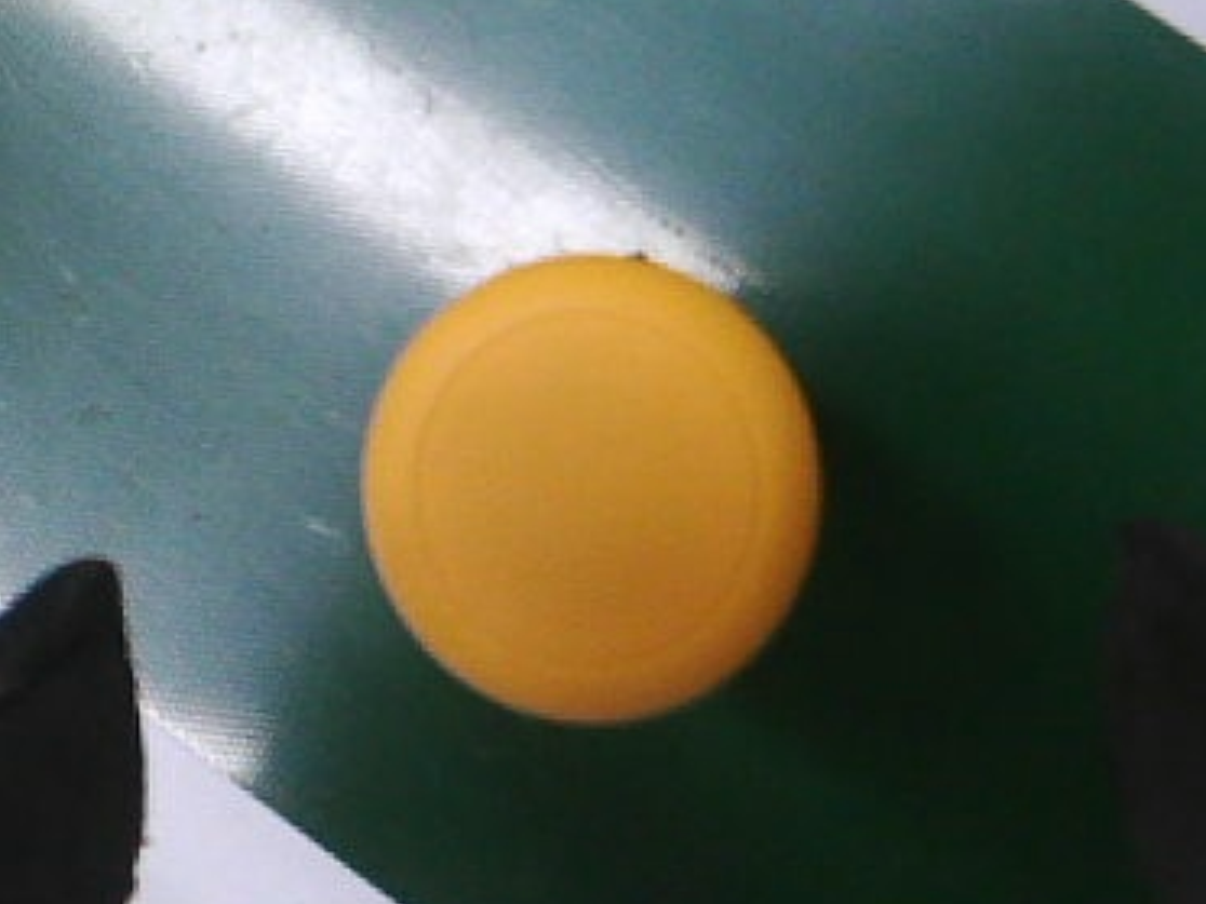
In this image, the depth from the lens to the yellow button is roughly 5.7in.
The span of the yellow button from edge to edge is 1.7in.
